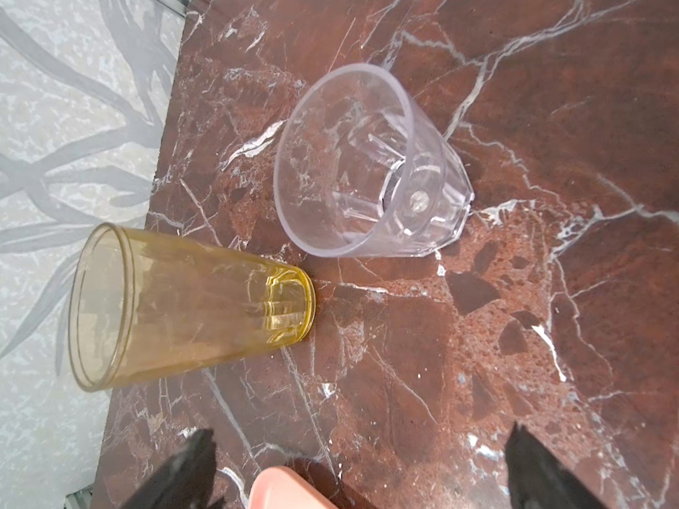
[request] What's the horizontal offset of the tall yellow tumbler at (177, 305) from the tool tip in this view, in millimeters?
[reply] 92 millimeters to the left
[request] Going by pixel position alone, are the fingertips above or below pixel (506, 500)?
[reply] above
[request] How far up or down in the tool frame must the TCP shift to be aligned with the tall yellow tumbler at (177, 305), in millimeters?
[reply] 29 millimeters down
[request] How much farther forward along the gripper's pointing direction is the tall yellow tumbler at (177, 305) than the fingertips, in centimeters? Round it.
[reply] 10 centimeters
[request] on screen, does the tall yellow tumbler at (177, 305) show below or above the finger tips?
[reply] above
